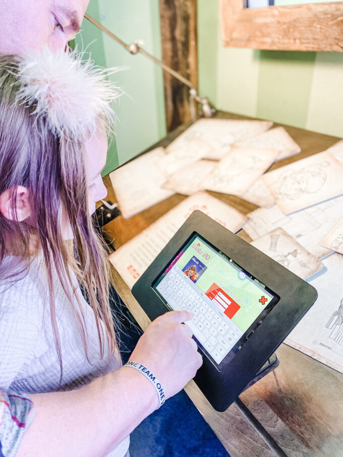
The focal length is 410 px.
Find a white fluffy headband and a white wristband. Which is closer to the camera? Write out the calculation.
White fluffy headband: at (66, 92), depth ≈ 49.4 cm
White wristband: at (150, 379), depth ≈ 59.2 cm
Depths: 49.4 < 59.2
Answer: white fluffy headband
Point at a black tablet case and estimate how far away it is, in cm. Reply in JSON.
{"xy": [264, 333], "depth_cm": 54.9}
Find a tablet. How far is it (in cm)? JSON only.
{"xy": [224, 302], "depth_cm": 60.5}
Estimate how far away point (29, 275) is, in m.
0.586
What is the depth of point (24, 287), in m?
0.569
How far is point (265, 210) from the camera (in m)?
0.858
